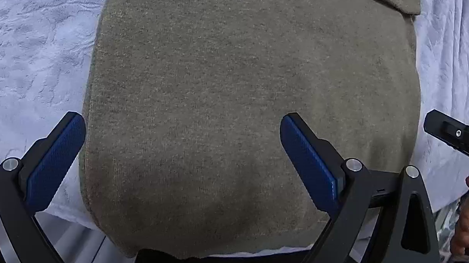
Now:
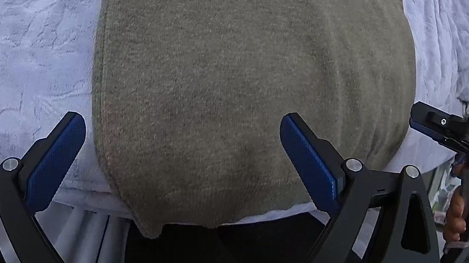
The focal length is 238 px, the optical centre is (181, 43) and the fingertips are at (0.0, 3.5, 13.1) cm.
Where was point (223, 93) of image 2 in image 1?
[186, 164]
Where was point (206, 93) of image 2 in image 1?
[170, 163]
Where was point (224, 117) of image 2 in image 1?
[186, 183]
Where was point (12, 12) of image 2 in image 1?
[18, 66]
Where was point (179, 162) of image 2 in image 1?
[145, 212]
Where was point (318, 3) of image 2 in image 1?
[307, 73]
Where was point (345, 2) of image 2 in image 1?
[343, 65]
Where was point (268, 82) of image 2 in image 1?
[231, 158]
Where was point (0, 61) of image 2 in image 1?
[9, 110]
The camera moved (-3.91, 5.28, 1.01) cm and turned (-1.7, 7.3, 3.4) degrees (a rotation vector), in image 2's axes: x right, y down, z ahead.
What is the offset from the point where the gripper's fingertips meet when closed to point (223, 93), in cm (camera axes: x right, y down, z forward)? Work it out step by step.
In image 1: (186, 164)
Lens distortion: too large to triangulate
Depth by eye ≈ 15.9 cm
Right of the camera = (x − centre x) × depth ÷ focal length = (223 − 181) × 15.9 ÷ 238 = 2.8 cm
Down from the camera = (y − centre y) × depth ÷ focal length = (93 − 43) × 15.9 ÷ 238 = 3.3 cm
Offset = (right, down, depth) − fingertips = (2.8, 3.3, 15.9) − (0.0, 3.5, 13.1) = (2.8, -0.2, 2.8) cm
Would closing now pinch that exact spot? no
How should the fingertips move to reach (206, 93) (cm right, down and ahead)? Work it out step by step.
In image 1: (170, 163)
Lens distortion: too large to triangulate
Depth by eye ≈ 15.7 cm
Right of the camera = (x − centre x) × depth ÷ focal length = (206 − 181) × 15.7 ÷ 238 = 1.6 cm
Down from the camera = (y − centre y) × depth ÷ focal length = (93 − 43) × 15.7 ÷ 238 = 3.3 cm
Offset = (right, down, depth) − fingertips = (1.6, 3.3, 15.7) − (0.0, 3.5, 13.1) = (1.6, -0.2, 2.6) cm
Would closing now pinch that exact spot? no
